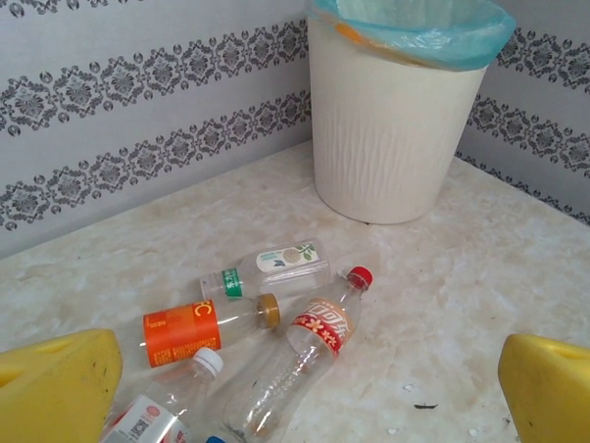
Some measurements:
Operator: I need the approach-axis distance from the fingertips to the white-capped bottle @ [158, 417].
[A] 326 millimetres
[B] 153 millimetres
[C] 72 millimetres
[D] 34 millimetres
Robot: B
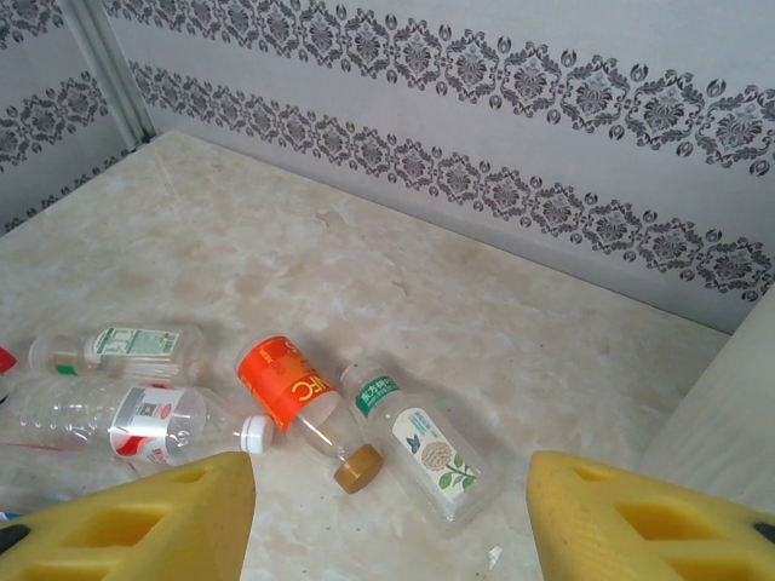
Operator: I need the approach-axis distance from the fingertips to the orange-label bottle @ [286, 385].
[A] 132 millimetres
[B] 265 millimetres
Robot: B
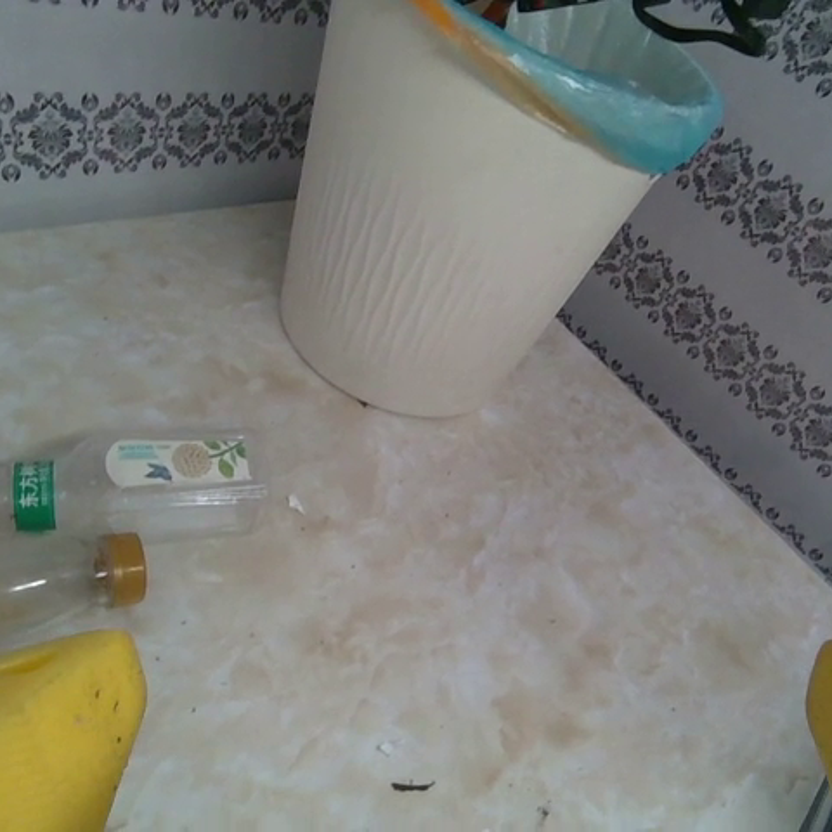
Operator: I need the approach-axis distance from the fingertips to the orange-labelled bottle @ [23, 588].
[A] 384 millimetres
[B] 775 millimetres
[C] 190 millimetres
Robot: C
